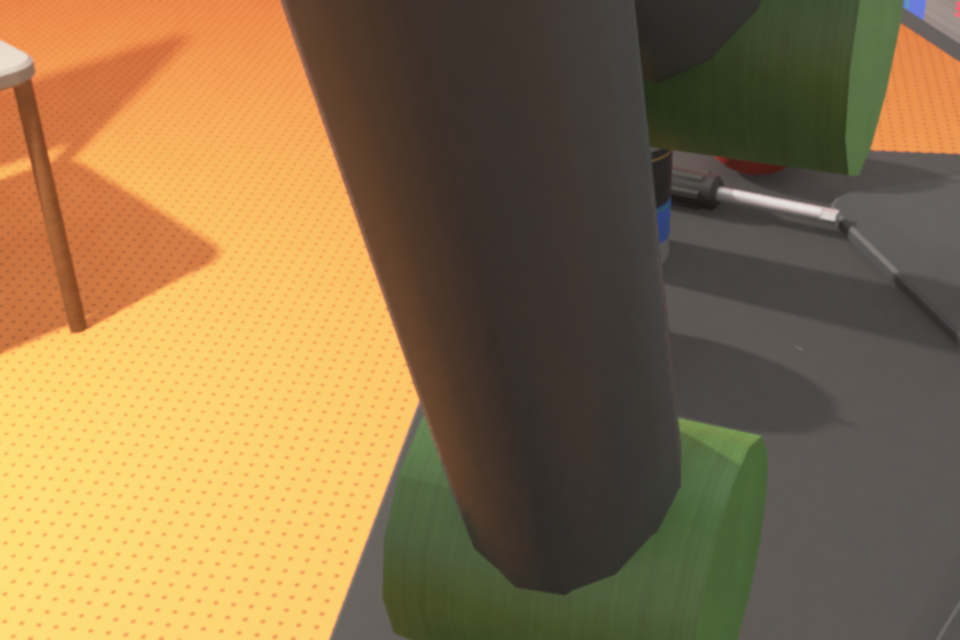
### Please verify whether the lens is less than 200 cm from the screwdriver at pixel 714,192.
Yes.

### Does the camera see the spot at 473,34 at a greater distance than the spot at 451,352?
No.

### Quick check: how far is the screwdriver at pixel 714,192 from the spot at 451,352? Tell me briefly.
Looks like 57 cm.

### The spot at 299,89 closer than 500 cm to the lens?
Yes.

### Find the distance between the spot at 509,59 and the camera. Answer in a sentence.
The depth is 26 cm.

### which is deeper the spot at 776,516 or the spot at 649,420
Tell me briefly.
The spot at 776,516, by depth.

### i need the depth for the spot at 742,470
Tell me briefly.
Estimated at 42 cm.

